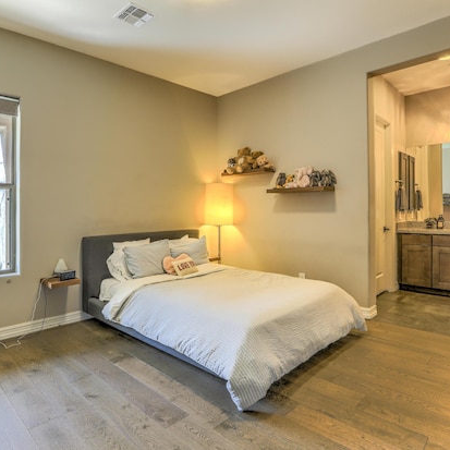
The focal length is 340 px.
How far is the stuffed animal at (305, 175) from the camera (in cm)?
402.7
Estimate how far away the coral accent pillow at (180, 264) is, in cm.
358.8
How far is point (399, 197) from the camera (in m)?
5.01
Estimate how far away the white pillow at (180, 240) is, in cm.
416.2
